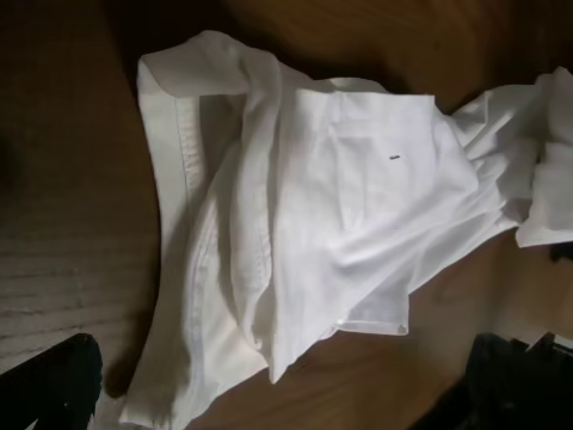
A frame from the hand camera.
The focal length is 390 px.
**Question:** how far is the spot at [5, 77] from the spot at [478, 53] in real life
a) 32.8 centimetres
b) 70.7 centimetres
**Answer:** a

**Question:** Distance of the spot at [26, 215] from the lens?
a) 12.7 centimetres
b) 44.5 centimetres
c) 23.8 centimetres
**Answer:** a

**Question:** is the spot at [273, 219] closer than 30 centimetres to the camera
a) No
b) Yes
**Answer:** b

